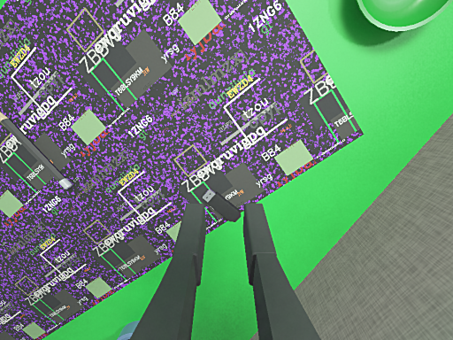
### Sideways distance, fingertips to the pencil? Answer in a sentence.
Relative to the jaws, the side-to-side position of the pencil is 22.0 centimeters left.

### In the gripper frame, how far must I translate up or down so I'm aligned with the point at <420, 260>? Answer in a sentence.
The gripper-frame vertical offset from the gripper line to the point at <420, 260> comes out to 16.5 centimeters down.

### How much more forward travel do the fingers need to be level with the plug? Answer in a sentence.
Depth-wise, along the approach, the plug lies in front of the fingers by 10.0 centimeters.

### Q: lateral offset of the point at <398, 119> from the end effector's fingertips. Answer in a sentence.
The lateral shift required before the jaws line up with the point at <398, 119> is 17.7 centimeters right.

